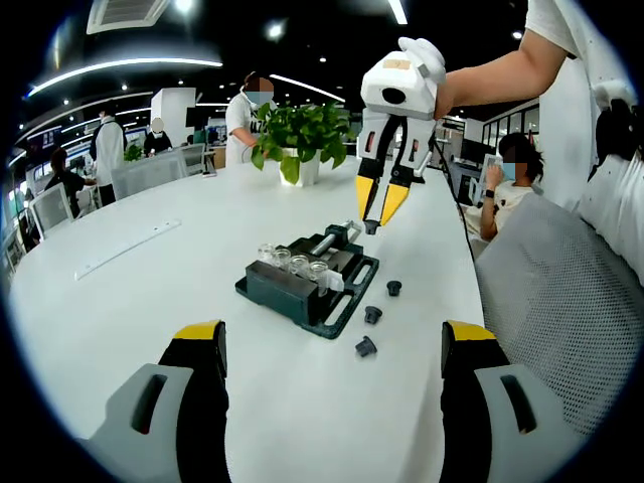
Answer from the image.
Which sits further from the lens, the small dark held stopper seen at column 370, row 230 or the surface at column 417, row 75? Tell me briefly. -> The more distant is the small dark held stopper seen at column 370, row 230.
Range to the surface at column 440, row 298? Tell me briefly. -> The surface at column 440, row 298 sits about 9.4 inches away.
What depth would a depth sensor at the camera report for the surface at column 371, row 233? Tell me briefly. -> I'd estimate 9.3 inches.
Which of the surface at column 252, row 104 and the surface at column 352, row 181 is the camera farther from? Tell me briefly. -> The more distant is the surface at column 252, row 104.
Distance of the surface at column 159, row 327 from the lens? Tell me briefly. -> About 6.2 inches.
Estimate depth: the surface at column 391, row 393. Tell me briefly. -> I'd say 5.1 inches.
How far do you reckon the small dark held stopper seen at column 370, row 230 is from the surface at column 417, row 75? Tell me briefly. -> 6.7 inches or so.
